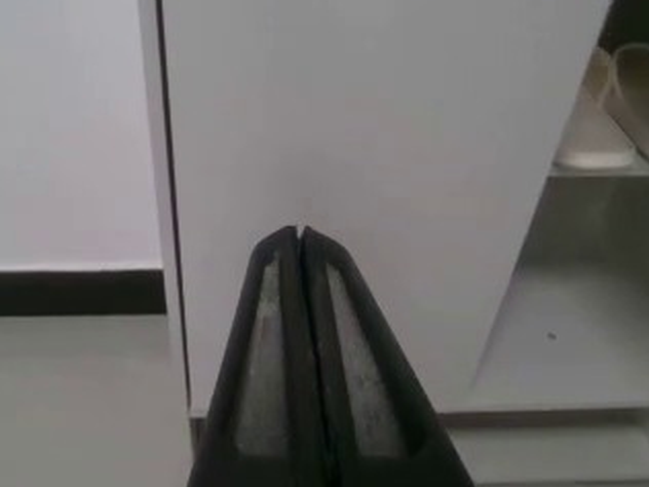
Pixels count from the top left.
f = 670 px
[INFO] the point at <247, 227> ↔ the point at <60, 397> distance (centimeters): 38.6
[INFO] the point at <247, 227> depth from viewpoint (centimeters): 40.1
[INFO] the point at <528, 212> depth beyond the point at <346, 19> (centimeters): 9.9
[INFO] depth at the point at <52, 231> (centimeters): 68.1
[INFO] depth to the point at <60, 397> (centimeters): 66.4
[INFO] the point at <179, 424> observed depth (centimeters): 65.6
